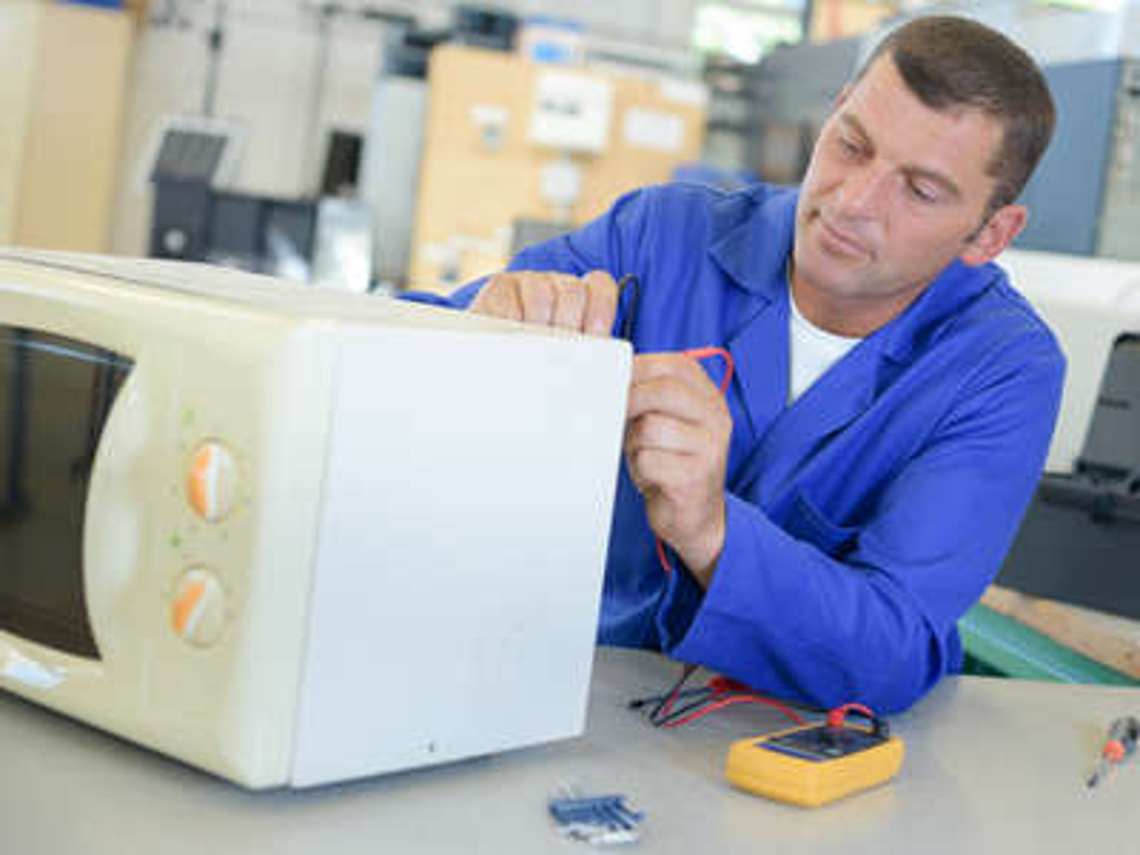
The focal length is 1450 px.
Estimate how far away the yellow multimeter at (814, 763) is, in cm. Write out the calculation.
Edges: (727, 781), (904, 746)
Real size ≈ 9.9 cm
Size in pixels = √((904 - 727)² + (781 - 746)²) = 180 px
Depth = focal length · real size / size in pixels = 1450 · 9.9 / 180 = 79.8 cm
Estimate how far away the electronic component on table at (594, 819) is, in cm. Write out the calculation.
Edges: (548, 815), (642, 815)
Real size ≈ 4.6 cm
Size in pixels = 642 - 548 = 94 px
Depth = focal length · real size / size in pixels = 1450 · 4.6 / 94 = 71.0 cm
